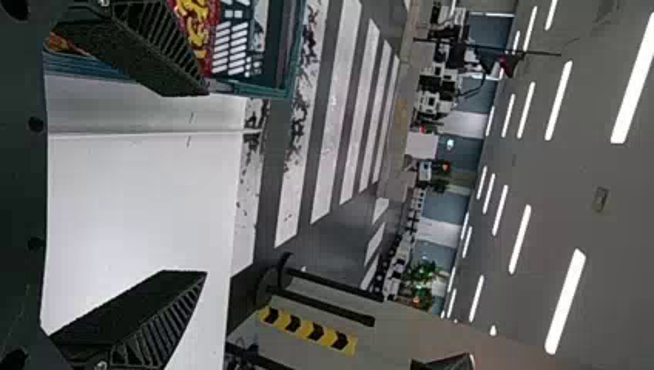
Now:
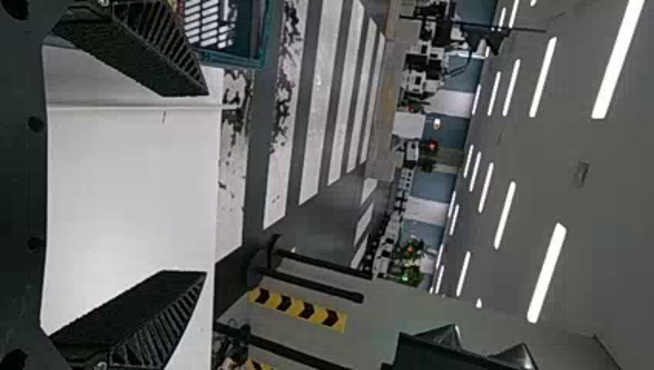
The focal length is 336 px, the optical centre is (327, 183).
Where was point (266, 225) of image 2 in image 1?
[277, 244]
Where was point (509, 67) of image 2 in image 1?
[524, 89]
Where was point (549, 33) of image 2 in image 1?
[565, 57]
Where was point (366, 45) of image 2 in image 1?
[380, 67]
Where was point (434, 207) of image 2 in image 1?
[446, 228]
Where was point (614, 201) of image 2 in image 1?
[637, 228]
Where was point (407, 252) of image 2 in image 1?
[419, 273]
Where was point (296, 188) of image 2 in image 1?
[309, 207]
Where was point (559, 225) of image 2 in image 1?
[577, 252]
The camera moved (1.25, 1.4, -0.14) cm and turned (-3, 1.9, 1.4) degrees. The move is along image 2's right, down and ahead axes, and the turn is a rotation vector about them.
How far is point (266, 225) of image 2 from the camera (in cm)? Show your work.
Same point in image 1: (277, 244)
Lens distortion: small
Corrected for the turn = (277, 244) rotated by (3, -1.9, -1.4) degrees = (267, 228)
Parallax in y = 228 - 225 = 3 px, too small to triangulate
Depth by eye ~ 272.9 cm
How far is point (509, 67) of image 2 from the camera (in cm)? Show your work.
Same point in image 1: (524, 89)
Lens distortion: small
Corrected for the turn = (524, 89) rotated by (3, -1.9, -1.4) degrees = (510, 67)
Parallax in x = 510 - 509 = 1 px, too small to triangulate
Depth by eye ~ 820.5 cm
